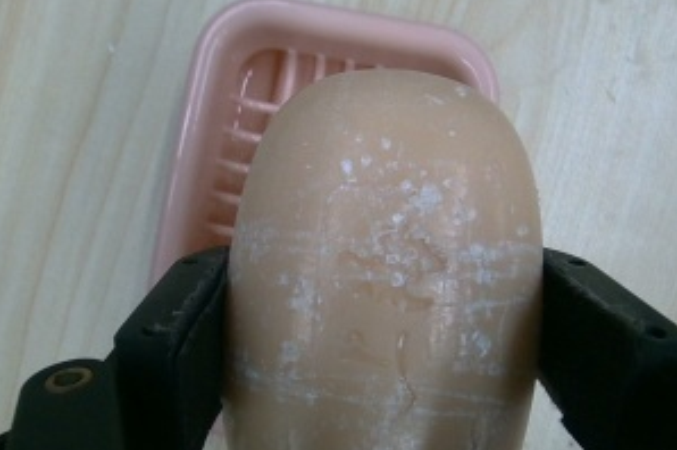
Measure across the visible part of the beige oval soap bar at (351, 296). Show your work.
Physical size ≈ 5.0 cm
Endpoints: (231, 292), (540, 303)
Size in the image = √((540 − 231)² + (303 − 292)²) = 309 px
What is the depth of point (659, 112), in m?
0.159
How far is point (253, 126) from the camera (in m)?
0.150
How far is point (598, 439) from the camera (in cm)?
7.3
